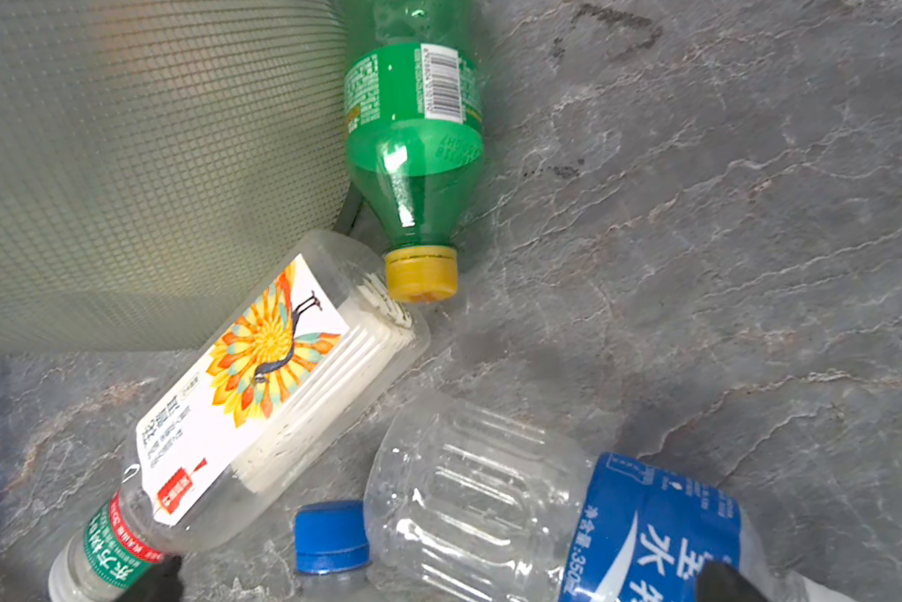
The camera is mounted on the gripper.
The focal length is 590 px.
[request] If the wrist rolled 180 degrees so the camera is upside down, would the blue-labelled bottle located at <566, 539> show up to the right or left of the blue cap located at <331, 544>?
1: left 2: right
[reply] 1
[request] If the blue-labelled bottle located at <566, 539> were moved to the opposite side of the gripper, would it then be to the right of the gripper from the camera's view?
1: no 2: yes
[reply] 1
